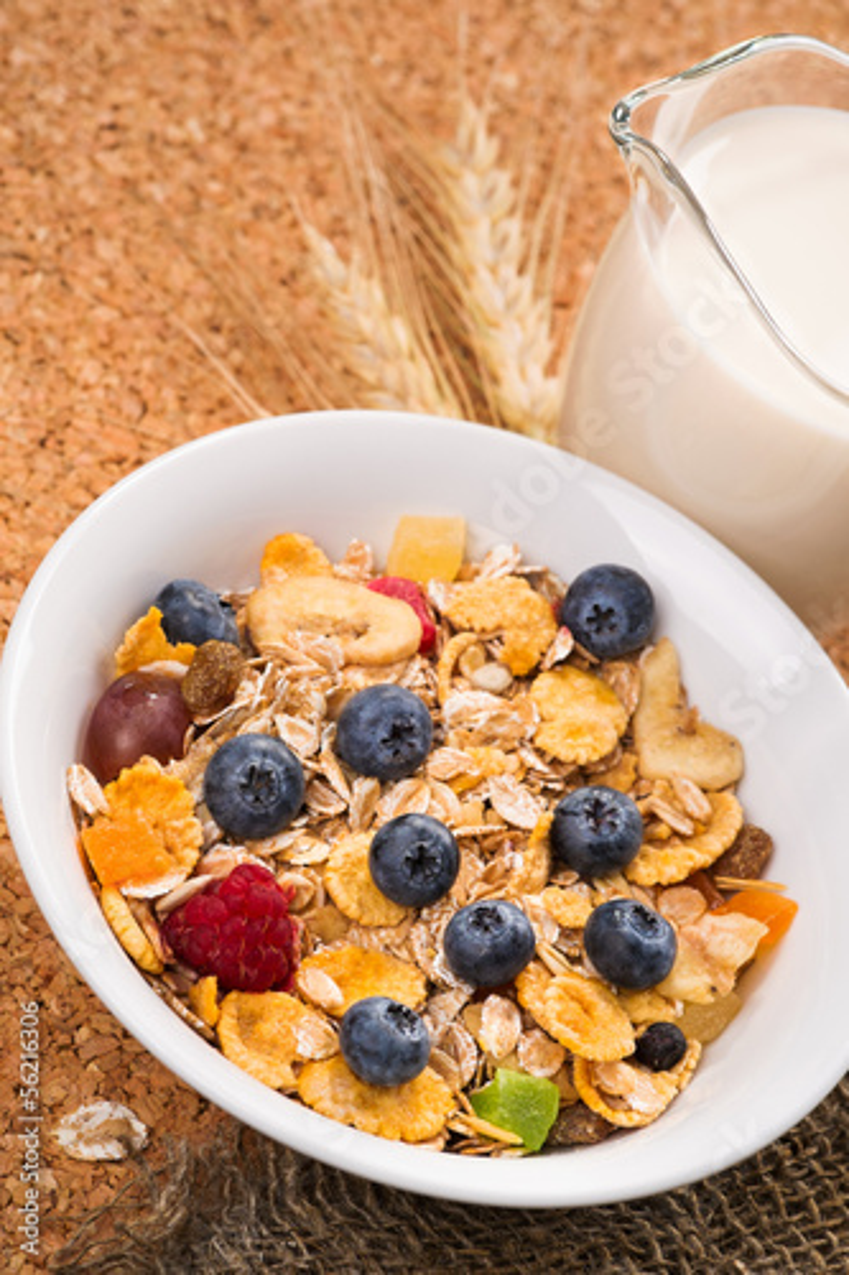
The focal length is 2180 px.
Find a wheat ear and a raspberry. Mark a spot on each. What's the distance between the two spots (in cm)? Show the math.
Wheat ear: pixel (500, 279), depth ~ 39.8 cm
Raspberry: pixel (238, 932), depth ~ 29.2 cm
Offset across the image ~ 11.2 cm
Depth offset = 39.8 - 29.2 = 10.6 cm
Total distance = sqrt(offset across the image**2 + depth offset**2) = sqrt(11.2**2 + 10.6**2) = 15.4 cm
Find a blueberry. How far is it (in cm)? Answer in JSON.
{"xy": [253, 786], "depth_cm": 30.5}
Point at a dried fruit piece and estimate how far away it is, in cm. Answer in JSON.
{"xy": [335, 618], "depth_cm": 32.7}
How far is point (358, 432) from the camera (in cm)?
33.9
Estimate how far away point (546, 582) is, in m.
0.344
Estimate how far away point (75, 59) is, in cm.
43.5
